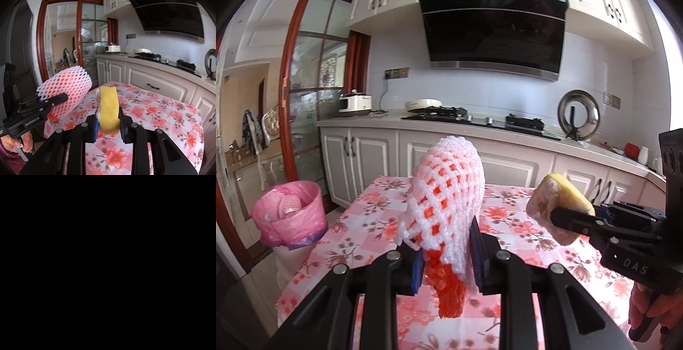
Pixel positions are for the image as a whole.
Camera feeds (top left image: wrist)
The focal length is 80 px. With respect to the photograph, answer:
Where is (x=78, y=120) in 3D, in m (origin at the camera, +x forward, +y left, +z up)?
(0.354, 0.139, -0.147)

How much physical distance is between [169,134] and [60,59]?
6125mm

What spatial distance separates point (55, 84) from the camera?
0.140 meters

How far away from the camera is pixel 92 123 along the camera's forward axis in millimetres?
81

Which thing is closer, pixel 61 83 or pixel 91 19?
pixel 61 83

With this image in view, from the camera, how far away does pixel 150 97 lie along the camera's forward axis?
1.615 feet

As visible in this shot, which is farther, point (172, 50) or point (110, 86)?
point (172, 50)

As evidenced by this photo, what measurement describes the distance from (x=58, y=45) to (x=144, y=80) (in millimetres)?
5773

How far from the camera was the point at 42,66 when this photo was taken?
3.341ft

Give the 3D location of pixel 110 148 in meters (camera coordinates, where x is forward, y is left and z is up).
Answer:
(0.230, -0.006, -0.205)

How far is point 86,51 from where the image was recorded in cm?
146.3

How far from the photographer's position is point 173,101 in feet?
1.390

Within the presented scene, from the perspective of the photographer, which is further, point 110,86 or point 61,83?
point 110,86

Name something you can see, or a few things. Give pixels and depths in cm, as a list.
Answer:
- yellow sponge [109,107]: 10.3 cm

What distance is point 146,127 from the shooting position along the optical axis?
0.297 m

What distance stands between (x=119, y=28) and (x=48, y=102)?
1.888 m

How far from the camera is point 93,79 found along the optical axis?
5.864 ft

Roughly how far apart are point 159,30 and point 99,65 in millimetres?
1133
